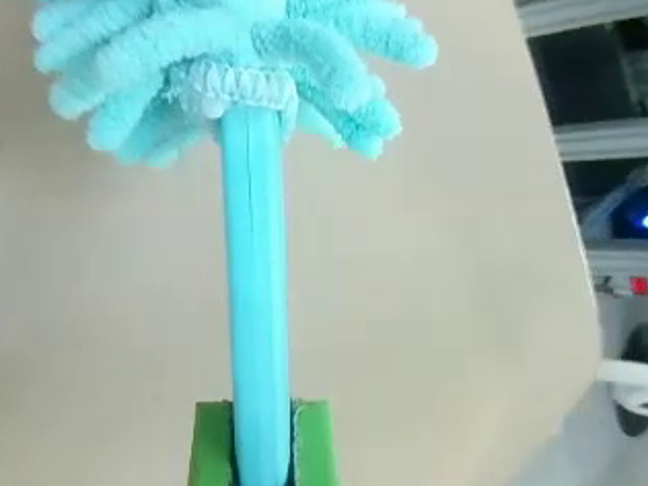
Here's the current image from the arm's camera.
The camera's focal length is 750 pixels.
Question: Is the camera closer to the spot at pixel column 636, row 200 than to the spot at pixel column 309, row 361? Write 1 for yes and 0 for no.
Answer: 0

Question: In this picture, how far from the camera is the spot at pixel column 299, row 359? I need it in centimeters. Reply in plain English.
Answer: In this image, the depth of the spot at pixel column 299, row 359 is roughly 32.2cm.

Question: Quick one: depth of the spot at pixel column 558, row 200? I need it in centimeters. Reply in plain English.
Answer: The estimated depth of the spot at pixel column 558, row 200 from the camera is 43.9cm.

Question: Check whether the distance from the camera to the spot at pixel column 583, row 149 exceeds 300cm. Write 1 for yes and 0 for no.
Answer: 0

Question: Work out how far the spot at pixel column 583, row 149 is from the spot at pixel column 77, row 382. I need it in centimeters. Reply in plain English.
Answer: The spot at pixel column 77, row 382 lies at a distance from the spot at pixel column 583, row 149 of about 137.5cm.

Question: Which is further into the scene, the spot at pixel column 77, row 382 or the spot at pixel column 412, row 423? Reply in plain English.
Answer: As for the spot at pixel column 77, row 382 and the spot at pixel column 412, row 423, the farther away is the spot at pixel column 412, row 423.

